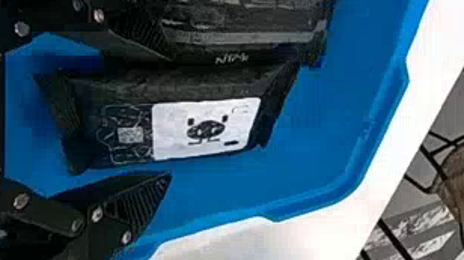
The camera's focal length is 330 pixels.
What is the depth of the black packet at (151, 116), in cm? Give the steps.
True size ≈ 13.8 cm
Edge pixels: (58, 124), (282, 106)
Apparent size = √((282 − 58)² + (124 − 106)²) = 225 px
Distance from the camera = focal length × true size / apparent size = 330 × 13.8 / 225 = 20.2 cm
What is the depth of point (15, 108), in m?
0.183
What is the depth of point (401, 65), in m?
0.204
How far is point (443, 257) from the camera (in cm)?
440.9
